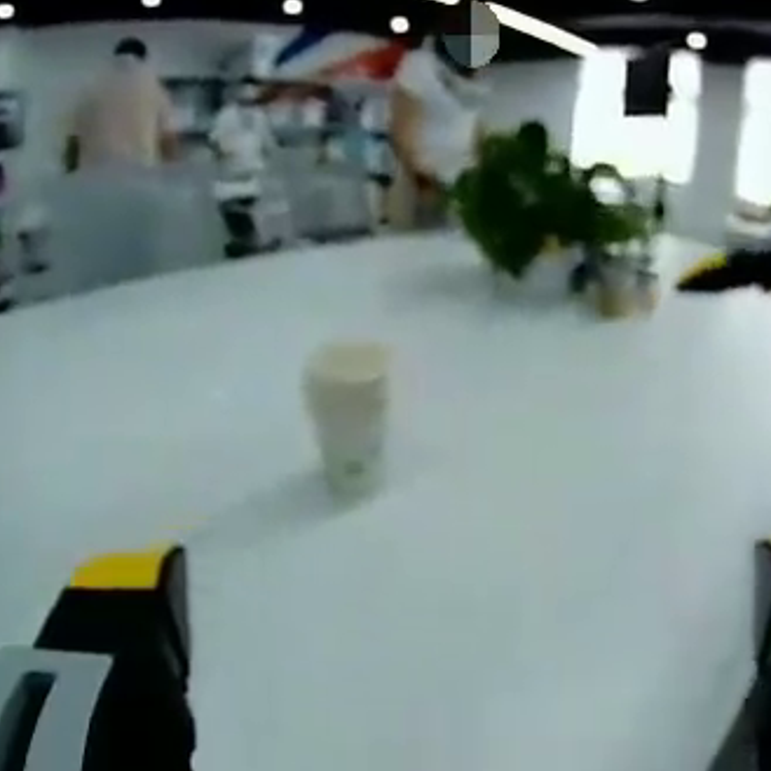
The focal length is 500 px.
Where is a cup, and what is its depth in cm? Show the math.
Location: (348, 371)
Endpoints: (312, 420), (385, 420)
Size in the image = 385 - 312 = 73 px
True size: about 5.6 cm
Depth = focal length * true size / size in the image = 500 * 5.6 / 73 = 38.4 cm
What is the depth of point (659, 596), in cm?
30.4
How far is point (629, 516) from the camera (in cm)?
38.9
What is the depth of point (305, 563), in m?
0.321
